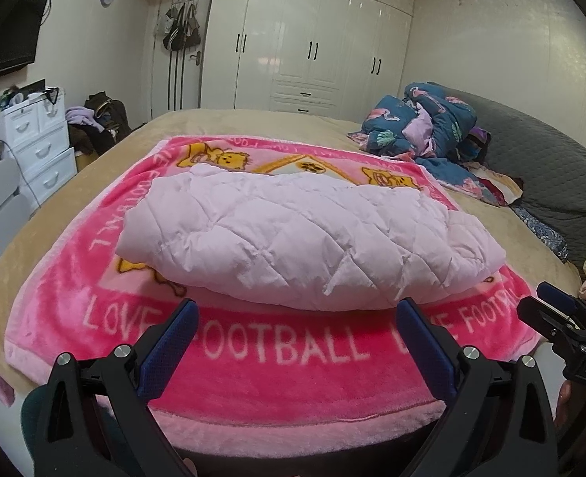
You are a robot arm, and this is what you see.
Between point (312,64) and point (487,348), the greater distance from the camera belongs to point (312,64).
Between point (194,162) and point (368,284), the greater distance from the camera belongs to point (194,162).
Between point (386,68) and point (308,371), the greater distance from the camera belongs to point (386,68).
